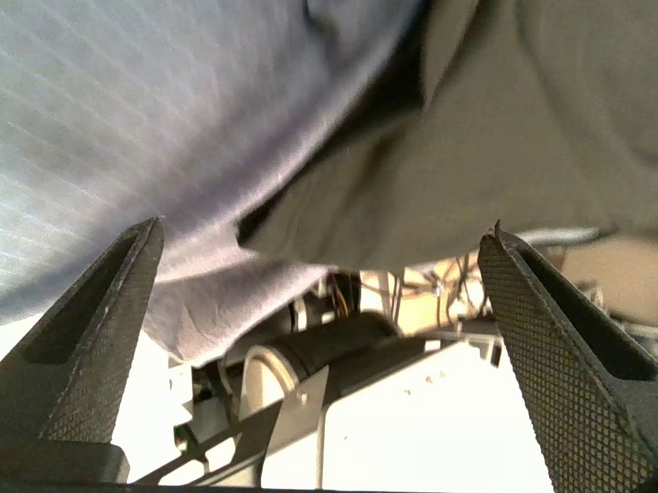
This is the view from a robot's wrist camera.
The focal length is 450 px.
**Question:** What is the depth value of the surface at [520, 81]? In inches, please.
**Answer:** 8.3 inches

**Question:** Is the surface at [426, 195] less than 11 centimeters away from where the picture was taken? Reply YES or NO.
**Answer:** NO

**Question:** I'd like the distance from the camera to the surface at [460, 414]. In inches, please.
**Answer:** 15.4 inches

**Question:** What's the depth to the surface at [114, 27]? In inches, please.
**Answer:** 4.4 inches

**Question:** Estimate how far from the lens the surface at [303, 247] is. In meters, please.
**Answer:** 0.181 meters

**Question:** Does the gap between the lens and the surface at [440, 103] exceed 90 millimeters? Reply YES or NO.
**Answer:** YES

